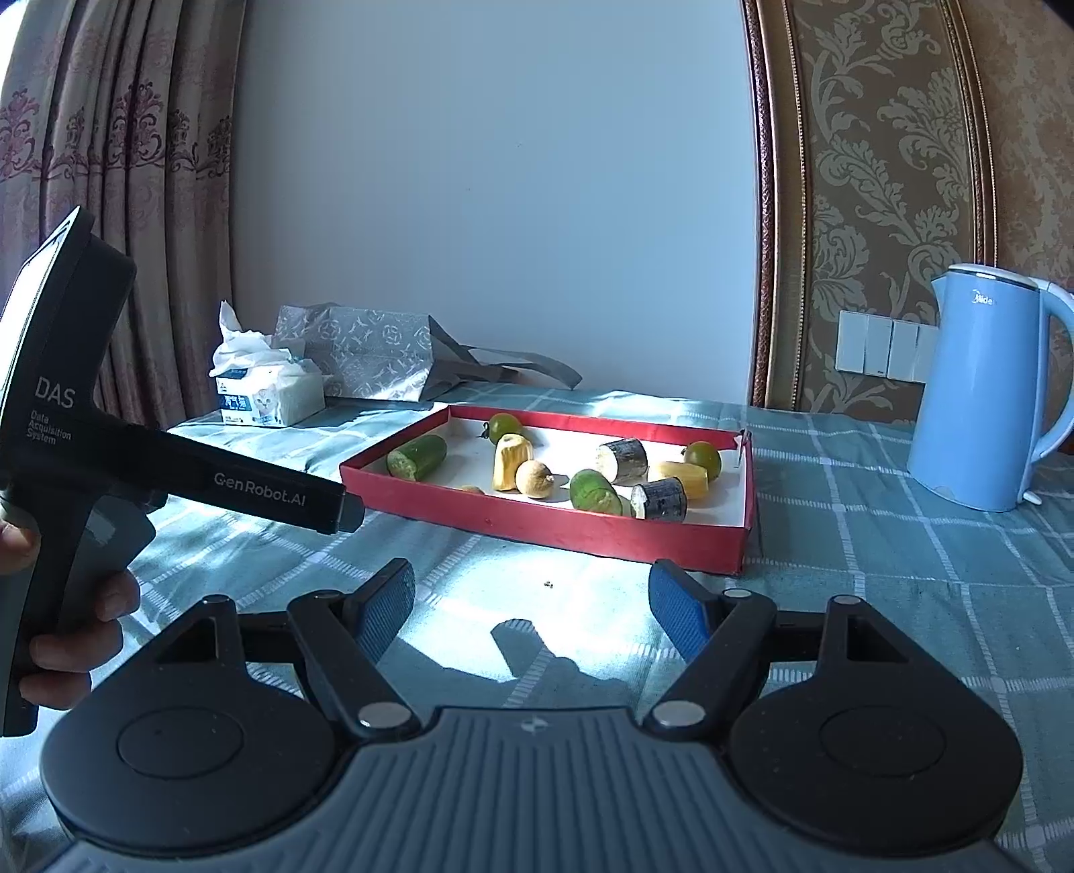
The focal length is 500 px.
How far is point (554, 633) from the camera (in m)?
0.258
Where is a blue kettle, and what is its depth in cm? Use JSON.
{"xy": [960, 468], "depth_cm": 35.5}
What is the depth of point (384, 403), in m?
0.678
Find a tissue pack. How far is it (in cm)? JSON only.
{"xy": [259, 395], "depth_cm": 57.9}
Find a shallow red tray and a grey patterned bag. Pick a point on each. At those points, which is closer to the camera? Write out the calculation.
Shallow red tray: at (695, 546), depth ≈ 29.5 cm
Grey patterned bag: at (370, 352), depth ≈ 66.4 cm
Compare the depths: 29.5 < 66.4
Answer: shallow red tray
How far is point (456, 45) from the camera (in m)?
0.747
